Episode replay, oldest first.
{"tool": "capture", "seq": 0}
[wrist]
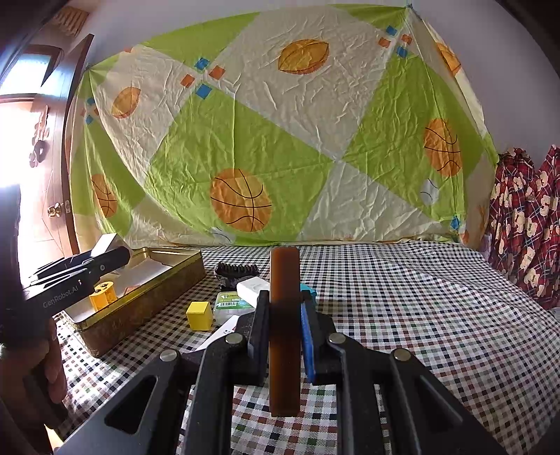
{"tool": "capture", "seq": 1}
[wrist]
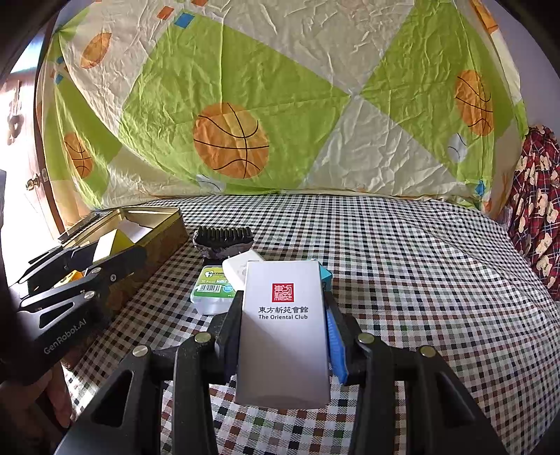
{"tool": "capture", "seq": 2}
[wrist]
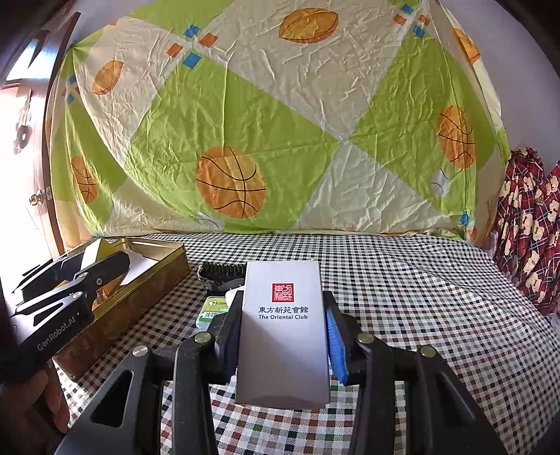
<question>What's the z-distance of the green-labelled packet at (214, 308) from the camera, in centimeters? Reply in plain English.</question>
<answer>The distance from the camera to the green-labelled packet at (214, 308) is 22.2cm.</answer>
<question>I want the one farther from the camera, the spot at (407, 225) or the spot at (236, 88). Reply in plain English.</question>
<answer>Between the spot at (407, 225) and the spot at (236, 88), the object deeper in the scene is the spot at (407, 225).</answer>
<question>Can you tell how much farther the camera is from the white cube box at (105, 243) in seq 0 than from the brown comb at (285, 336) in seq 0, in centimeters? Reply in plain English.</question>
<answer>The front-to-back separation from the brown comb at (285, 336) in seq 0 back to the white cube box at (105, 243) in seq 0 is 6.2cm.</answer>
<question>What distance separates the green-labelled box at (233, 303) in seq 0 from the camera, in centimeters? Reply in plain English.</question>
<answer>The green-labelled box at (233, 303) in seq 0 appears at a camera distance of 26.1cm.</answer>
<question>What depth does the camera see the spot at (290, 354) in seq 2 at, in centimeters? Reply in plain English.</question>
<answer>Measured from the camera, the spot at (290, 354) in seq 2 is 8.2cm away.</answer>
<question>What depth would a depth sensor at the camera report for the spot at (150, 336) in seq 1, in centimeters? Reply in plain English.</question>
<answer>Measured from the camera, the spot at (150, 336) in seq 1 is 16.7cm away.</answer>
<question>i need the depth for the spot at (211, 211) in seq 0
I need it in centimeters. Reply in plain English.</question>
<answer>Seen from the camera, the spot at (211, 211) in seq 0 lies at a depth of 52.1cm.</answer>
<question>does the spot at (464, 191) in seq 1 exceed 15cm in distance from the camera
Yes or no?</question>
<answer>yes</answer>
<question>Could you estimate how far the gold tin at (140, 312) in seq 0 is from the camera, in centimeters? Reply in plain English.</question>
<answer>The distance from the camera to the gold tin at (140, 312) in seq 0 is 24.2cm.</answer>
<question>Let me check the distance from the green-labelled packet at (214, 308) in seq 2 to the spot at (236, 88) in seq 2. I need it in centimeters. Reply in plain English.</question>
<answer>Measured in 3D, the distance from the green-labelled packet at (214, 308) in seq 2 to the spot at (236, 88) in seq 2 is 41.1cm.</answer>
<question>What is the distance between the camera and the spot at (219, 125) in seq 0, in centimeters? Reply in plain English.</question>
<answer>The z-distance from the camera to the spot at (219, 125) in seq 0 is 45.9cm.</answer>
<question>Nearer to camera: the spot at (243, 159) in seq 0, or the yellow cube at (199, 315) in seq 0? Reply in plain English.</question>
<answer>The spot at (243, 159) in seq 0 and the yellow cube at (199, 315) in seq 0 differ in depth, and the closer of them is the yellow cube at (199, 315) in seq 0.</answer>
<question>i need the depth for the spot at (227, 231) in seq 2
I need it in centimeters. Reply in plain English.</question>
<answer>Seen from the camera, the spot at (227, 231) in seq 2 lies at a depth of 50.2cm.</answer>
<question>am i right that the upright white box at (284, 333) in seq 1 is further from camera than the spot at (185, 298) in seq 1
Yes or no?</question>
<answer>no</answer>
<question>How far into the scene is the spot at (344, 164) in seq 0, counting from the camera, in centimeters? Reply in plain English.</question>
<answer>The spot at (344, 164) in seq 0 appears at a camera distance of 46.2cm.</answer>
